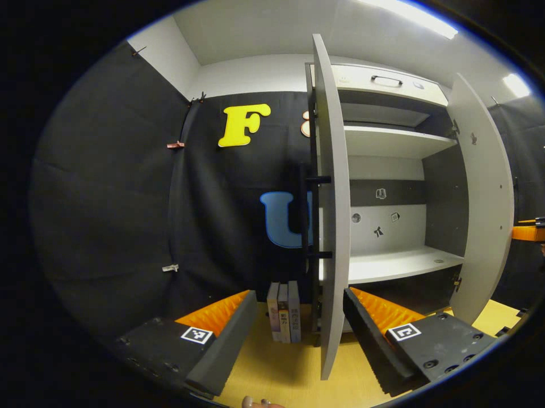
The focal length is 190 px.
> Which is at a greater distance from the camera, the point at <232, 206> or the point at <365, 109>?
The point at <232, 206>.
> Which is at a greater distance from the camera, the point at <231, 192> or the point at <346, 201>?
The point at <231, 192>.
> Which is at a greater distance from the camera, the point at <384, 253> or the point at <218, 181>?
The point at <218, 181>.
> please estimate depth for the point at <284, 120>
Approx. 989 mm.
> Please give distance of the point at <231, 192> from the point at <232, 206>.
Approx. 83 mm.
